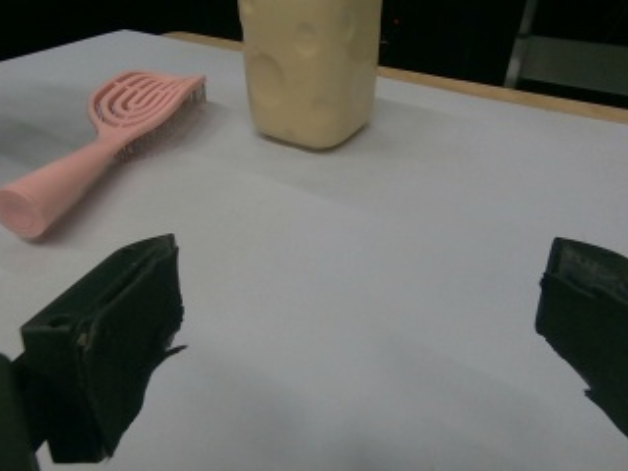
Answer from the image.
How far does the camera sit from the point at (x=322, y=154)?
324 millimeters.
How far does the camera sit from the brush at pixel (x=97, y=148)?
281 millimeters.
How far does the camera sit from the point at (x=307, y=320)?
197 millimeters.
